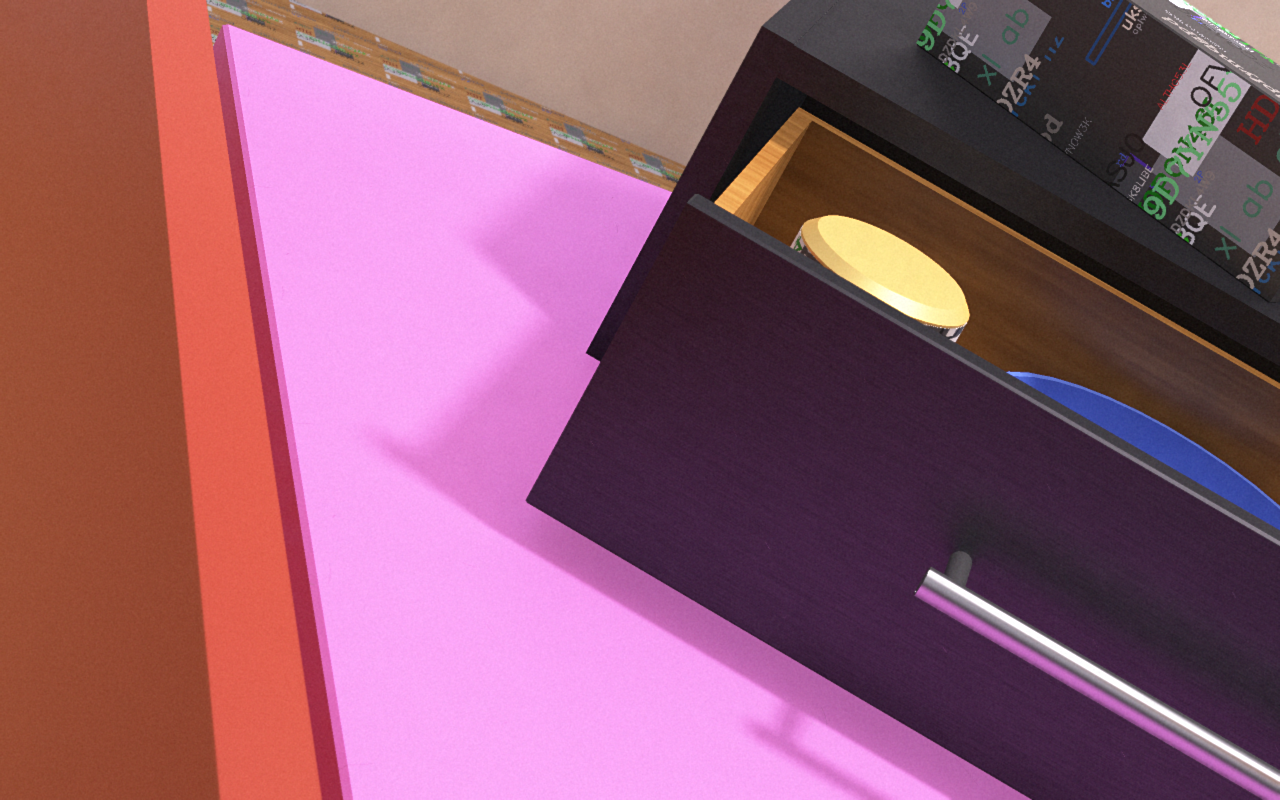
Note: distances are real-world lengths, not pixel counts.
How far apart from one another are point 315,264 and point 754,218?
0.189 m

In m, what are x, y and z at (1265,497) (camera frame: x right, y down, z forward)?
(0.257, 0.040, 1.015)

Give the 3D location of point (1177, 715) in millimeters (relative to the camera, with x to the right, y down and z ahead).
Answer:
(171, 101, 789)

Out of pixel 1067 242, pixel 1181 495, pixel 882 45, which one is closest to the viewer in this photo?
pixel 1181 495

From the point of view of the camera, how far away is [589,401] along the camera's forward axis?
0.838 meters

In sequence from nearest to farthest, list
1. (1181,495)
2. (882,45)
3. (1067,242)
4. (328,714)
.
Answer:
(328,714) → (1181,495) → (1067,242) → (882,45)

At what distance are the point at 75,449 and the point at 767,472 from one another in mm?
271

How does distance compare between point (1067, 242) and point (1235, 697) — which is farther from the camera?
point (1067, 242)

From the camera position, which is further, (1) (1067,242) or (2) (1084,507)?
(1) (1067,242)

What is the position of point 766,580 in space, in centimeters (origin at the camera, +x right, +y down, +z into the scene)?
(4.3, 6.2, 84.3)

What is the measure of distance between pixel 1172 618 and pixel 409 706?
254mm

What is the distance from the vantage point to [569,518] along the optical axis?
0.854m

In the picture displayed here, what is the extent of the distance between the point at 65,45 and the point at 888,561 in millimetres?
335

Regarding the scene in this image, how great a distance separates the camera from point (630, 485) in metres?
0.844

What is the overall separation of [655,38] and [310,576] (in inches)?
137.36

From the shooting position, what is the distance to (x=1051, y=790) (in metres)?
0.842

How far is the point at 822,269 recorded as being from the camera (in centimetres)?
81.2

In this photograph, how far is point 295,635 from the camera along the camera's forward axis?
488 millimetres

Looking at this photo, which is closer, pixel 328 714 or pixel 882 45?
pixel 328 714

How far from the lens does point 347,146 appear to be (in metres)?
1.101

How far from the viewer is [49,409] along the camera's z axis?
683 mm

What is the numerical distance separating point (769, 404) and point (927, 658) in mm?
103

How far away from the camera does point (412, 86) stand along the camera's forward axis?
4.016m
